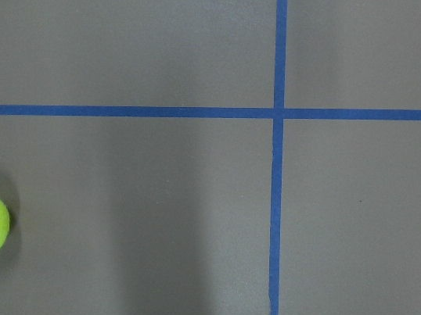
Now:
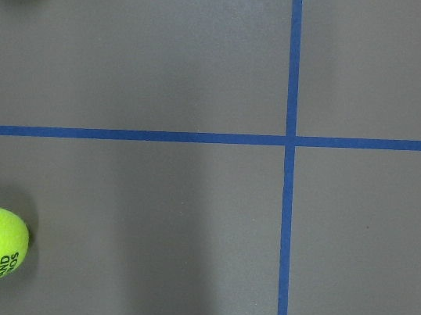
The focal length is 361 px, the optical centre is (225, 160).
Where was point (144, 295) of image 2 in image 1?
[131, 277]
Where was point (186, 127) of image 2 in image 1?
[170, 101]
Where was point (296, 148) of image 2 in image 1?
[285, 120]
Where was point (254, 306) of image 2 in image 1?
[245, 285]
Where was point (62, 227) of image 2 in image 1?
[44, 208]
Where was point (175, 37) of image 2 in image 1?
[156, 7]
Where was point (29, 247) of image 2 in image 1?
[10, 229]
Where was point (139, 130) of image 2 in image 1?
[121, 106]
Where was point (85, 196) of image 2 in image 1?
[67, 176]
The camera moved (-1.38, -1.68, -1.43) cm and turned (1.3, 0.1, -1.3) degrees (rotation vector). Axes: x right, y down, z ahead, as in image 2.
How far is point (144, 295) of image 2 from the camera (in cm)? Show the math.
Same point in image 1: (131, 277)
Lens distortion: small
With the camera's turn undone = (131, 277) rotated by (-1.3, -0.1, 1.3) degrees = (127, 284)
Parallax in x = 127 - 144 = -17 px
Pixels from centre = 127 - 225 = -98 px
Depth = (focal length × move right - pixels from centre × move ahead) / parallax = (361 × (-1.38) - (-98) × (-1.43)) / (-17) = (-498.18 - 140.14) / (-17) = -638.32 / (-17) = 37.5 cm
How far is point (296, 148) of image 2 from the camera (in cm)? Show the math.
Same point in image 1: (285, 120)
Lens distortion: small
With the camera's turn undone = (285, 120) rotated by (-1.3, -0.1, 1.3) degrees = (285, 130)
Parallax in y = 130 - 148 = -18 px
Pixels from centre = 130 - 160 = -30 px
Depth = (focal length × move down - pixels from centre × move ahead) / parallax = (361 × (-1.68) - (-30) × (-1.43)) / (-18) = (-606.48 - 42.9) / (-18) = -649.38 / (-18) = 36.1 cm
